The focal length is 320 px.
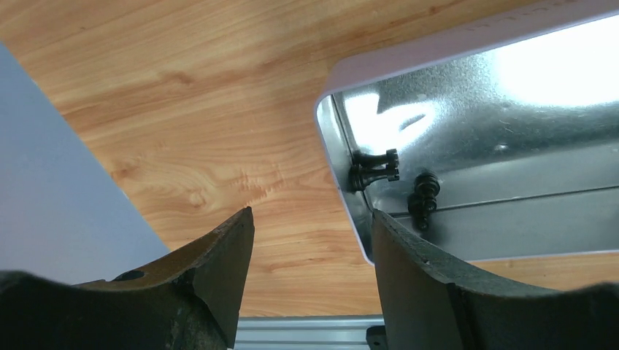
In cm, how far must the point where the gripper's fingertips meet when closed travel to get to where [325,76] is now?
8.2

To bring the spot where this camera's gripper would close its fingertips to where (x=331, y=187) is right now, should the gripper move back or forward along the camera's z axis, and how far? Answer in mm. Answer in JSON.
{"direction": "forward", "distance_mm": 75}

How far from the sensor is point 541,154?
0.18m

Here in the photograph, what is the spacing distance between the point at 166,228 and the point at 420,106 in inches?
9.50

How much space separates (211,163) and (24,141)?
135 mm

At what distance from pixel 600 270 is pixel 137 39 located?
346 mm

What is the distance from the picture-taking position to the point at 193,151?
0.753ft

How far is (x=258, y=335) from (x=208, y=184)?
0.713 feet

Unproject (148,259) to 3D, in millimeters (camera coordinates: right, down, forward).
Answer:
(-166, 81, 311)

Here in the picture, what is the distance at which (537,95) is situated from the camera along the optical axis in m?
0.16

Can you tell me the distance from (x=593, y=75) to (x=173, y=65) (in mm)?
229

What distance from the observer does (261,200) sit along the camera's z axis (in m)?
0.24

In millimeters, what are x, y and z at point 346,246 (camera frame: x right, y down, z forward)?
(25, 56, 257)

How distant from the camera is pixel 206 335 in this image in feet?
0.27

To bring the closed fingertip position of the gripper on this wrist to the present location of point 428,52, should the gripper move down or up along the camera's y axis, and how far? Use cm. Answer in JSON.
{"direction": "up", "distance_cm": 7.4}

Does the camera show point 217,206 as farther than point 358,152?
Yes

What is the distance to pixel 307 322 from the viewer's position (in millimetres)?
335

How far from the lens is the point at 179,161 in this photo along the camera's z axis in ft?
0.78

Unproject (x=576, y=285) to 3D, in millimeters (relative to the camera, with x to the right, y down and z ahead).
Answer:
(197, 81, 236)

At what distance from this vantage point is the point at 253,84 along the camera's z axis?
0.19 meters

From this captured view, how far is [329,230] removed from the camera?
250 mm

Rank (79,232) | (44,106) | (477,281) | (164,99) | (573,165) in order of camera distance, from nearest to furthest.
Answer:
(477,281) < (573,165) < (164,99) < (44,106) < (79,232)

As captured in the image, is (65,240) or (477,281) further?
(65,240)

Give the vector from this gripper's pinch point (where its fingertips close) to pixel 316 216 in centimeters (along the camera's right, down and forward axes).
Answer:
(0.2, 1.2, 9.5)

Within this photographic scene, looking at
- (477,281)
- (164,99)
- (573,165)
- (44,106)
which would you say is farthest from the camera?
(44,106)

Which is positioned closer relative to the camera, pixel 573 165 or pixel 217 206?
pixel 573 165
